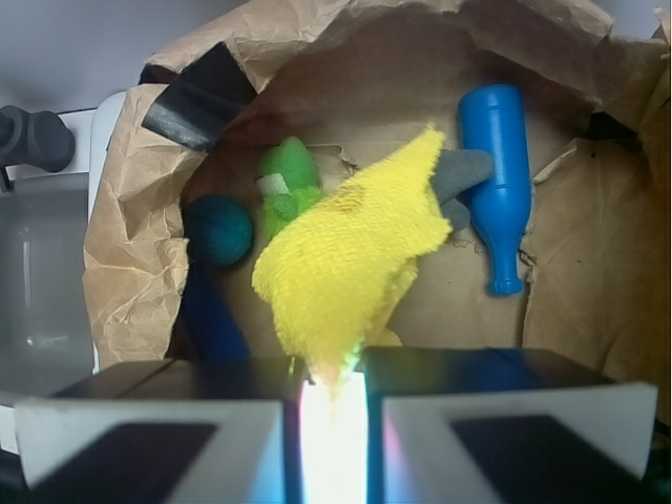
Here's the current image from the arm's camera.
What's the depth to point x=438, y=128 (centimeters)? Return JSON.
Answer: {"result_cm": 20.3}
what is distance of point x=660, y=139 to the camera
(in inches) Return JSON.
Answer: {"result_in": 5.4}
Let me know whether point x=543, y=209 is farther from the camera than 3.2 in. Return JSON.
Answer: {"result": true}
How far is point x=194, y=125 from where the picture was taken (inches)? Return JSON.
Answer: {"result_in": 4.5}
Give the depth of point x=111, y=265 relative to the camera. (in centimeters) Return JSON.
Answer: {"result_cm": 12.1}
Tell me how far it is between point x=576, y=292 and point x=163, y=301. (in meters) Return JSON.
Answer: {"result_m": 0.217}
